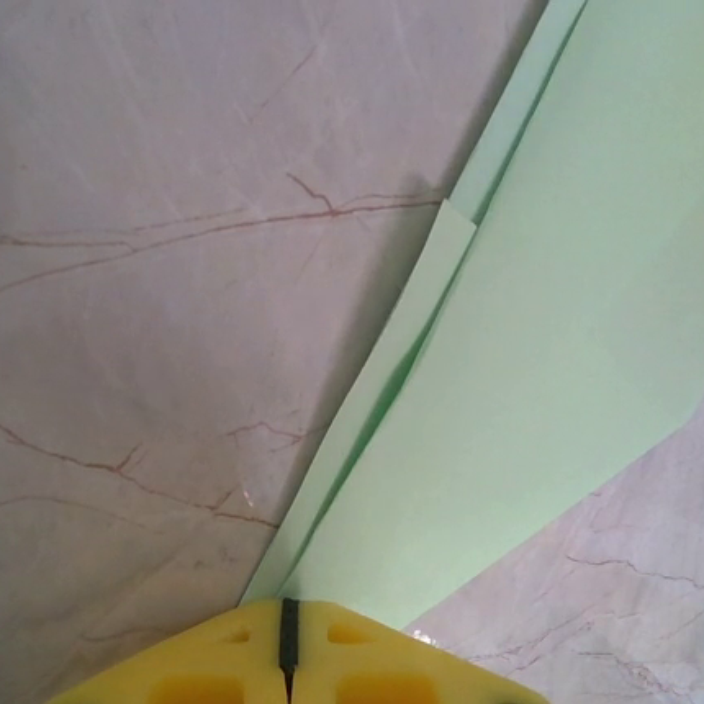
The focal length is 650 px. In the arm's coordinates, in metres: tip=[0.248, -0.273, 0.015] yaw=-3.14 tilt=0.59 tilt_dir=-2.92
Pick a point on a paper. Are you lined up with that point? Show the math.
Paper: pixel (588, 311)
Where the gripper would land: (281, 630)
Offset right in the picture ≈ 0.063 m
Offset up in the picture ≈ 0.041 m
Picture right, in the arm's axes = (cos(yaw), sin(yaw)) = (cos(-3.14), sin(-3.14)) = (-1.000, -0.002)
Picture up, in the arm's axes = (-sin(yaw), cos(yaw)) = (0.002, -1.000)
Move = offset right * picture right + offset up * picture up = 0.063 * (-1.000, -0.002) + 0.041 * (0.002, -1.000) = (-0.063, -0.041) m
Target = tip + move = (0.248, -0.273) + (-0.063, -0.041) = (0.185, -0.314) m
Length of the move = sqrt((-0.063)^2 + (-0.041)^2) = 0.075 m
Lined up (within 0.02 m)? 0.075 >= 0.02, so no
